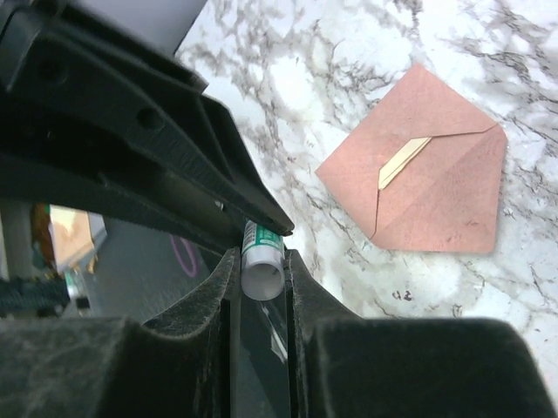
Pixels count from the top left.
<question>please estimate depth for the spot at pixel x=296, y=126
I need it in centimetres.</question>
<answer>Approximately 45.5 cm.</answer>
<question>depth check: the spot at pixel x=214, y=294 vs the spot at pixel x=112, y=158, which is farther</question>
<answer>The spot at pixel x=112, y=158.</answer>
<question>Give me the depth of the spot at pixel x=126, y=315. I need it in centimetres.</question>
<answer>Approximately 67.1 cm.</answer>
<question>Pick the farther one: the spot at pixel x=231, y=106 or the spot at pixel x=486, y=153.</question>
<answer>The spot at pixel x=231, y=106.</answer>
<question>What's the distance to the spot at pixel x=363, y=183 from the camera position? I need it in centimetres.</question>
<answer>Approximately 38.5 cm.</answer>
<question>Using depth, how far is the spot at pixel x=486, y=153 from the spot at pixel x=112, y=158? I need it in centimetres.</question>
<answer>Approximately 30.5 cm.</answer>
